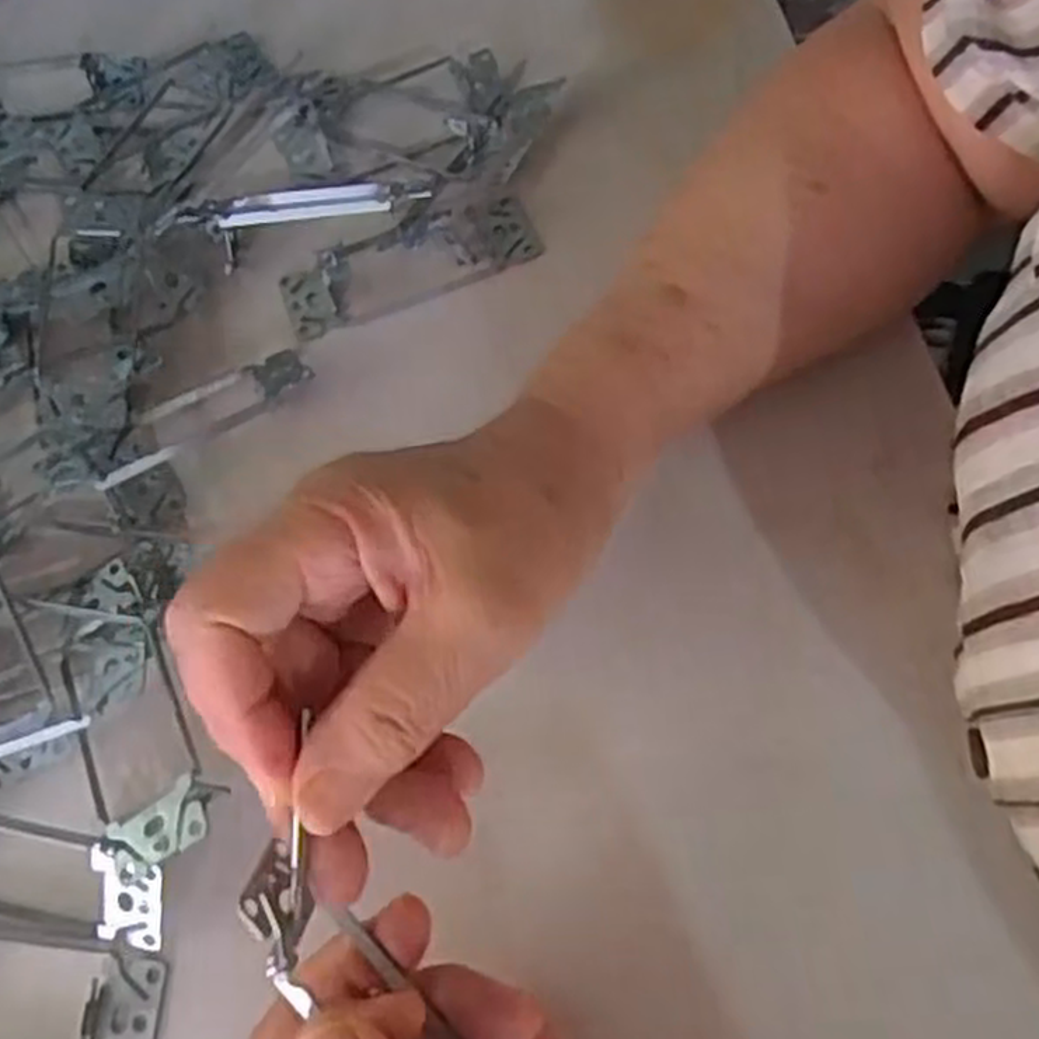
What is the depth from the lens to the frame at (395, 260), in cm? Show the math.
Opposite edges: (285, 309), (528, 215)
Actual size parallel to the image plane ≈ 10.8 cm
Size in the image = sqrt((528 - 285)^2 + (309 - 215)^2) = 261 px
Focal length ≈ 1030 px
Distance from the camera = focal length * actual size / size in the image = 1030 * 10.8 / 261 = 42.6 cm
